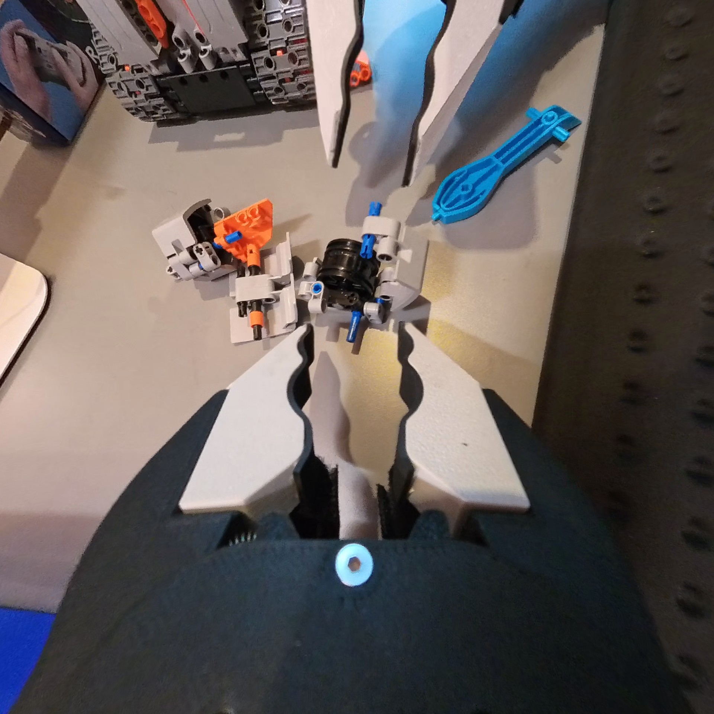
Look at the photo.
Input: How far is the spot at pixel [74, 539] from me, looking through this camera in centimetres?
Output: ~18 cm
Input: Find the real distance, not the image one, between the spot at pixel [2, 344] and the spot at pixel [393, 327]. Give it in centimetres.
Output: ~29 cm
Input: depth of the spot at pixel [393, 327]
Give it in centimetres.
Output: ~17 cm
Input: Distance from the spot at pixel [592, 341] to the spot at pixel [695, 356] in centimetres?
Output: ~3 cm
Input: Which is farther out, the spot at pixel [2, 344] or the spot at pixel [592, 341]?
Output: The spot at pixel [2, 344]
